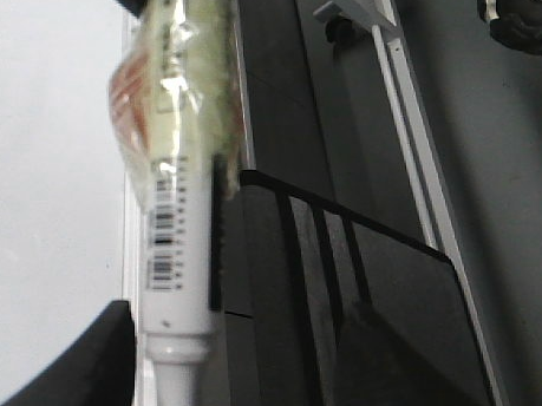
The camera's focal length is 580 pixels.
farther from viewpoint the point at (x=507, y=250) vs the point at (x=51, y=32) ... point at (x=507, y=250)
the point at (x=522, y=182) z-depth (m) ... 1.091
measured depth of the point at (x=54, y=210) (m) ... 0.253
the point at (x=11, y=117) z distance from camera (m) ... 0.269
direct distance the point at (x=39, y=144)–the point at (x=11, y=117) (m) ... 0.020
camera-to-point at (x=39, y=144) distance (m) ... 0.265
